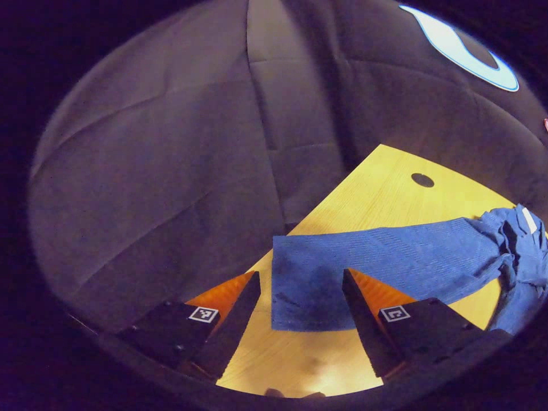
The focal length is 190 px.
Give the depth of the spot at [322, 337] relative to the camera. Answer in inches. Estimated at 5.0 inches.
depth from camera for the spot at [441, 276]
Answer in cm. Approximately 14.0 centimetres.
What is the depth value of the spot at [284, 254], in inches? Depth: 8.3 inches.
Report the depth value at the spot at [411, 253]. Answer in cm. About 18.2 centimetres from the camera.
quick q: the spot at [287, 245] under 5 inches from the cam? No.
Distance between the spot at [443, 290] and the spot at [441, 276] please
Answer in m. I get 0.023 metres.
